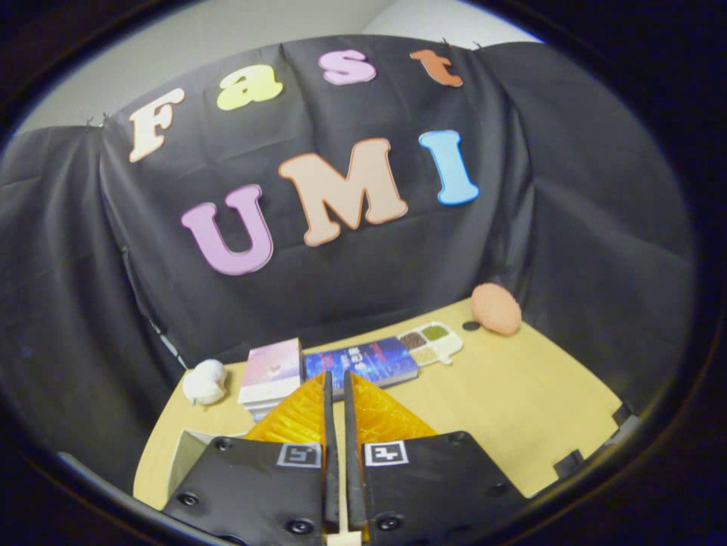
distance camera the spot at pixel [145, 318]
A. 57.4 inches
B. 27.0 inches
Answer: B. 27.0 inches
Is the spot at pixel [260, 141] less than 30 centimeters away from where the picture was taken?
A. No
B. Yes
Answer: A. No
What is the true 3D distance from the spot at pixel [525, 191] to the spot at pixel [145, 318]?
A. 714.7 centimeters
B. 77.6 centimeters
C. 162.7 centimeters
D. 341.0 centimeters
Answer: C. 162.7 centimeters
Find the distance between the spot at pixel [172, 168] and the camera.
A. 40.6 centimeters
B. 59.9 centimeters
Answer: B. 59.9 centimeters
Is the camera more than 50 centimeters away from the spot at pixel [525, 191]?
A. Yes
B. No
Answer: A. Yes
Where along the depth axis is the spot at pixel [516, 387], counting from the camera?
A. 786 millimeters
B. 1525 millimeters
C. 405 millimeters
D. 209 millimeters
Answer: C. 405 millimeters
